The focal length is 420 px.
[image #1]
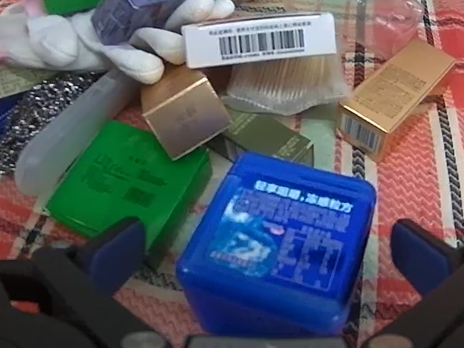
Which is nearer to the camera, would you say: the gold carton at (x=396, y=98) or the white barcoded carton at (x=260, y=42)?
The white barcoded carton.
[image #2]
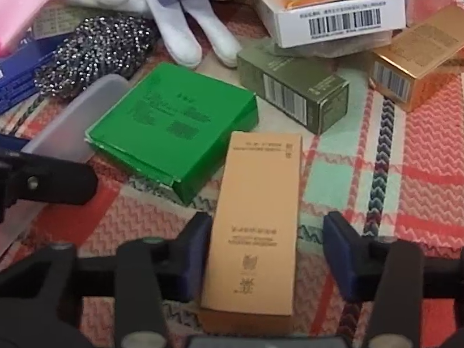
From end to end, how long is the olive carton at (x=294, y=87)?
Roughly 6.6 centimeters.
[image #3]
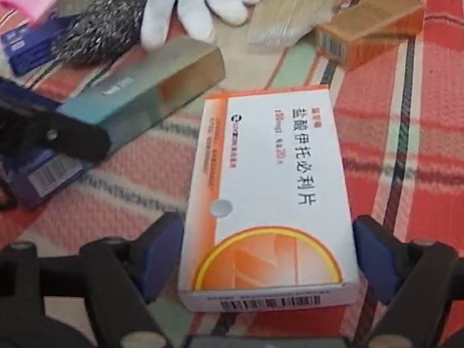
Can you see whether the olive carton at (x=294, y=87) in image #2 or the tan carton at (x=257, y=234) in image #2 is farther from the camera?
The olive carton.
